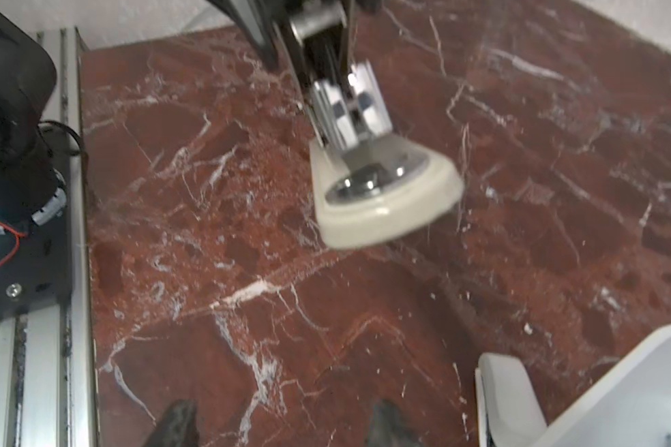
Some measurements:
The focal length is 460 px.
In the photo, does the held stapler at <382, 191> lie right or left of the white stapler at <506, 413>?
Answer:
Left.
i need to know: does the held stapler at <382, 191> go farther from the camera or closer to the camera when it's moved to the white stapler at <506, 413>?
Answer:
Farther.
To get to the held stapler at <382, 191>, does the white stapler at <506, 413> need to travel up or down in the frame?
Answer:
Up.
